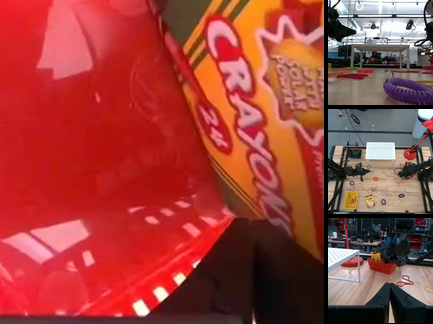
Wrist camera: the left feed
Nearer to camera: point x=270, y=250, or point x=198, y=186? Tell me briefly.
Point x=270, y=250 is in front.
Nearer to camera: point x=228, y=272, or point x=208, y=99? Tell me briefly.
Point x=228, y=272 is in front.
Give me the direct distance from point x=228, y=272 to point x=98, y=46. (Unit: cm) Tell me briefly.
My estimate is 6.1 cm.
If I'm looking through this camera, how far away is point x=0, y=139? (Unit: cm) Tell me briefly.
I'd say 9.7 cm.
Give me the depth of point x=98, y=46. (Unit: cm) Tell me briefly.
The depth is 10.0 cm.
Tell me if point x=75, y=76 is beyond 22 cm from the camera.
No
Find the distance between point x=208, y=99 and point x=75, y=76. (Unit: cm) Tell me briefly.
Estimated: 3.2 cm.
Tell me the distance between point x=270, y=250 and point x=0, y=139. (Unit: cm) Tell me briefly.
My estimate is 6.5 cm.
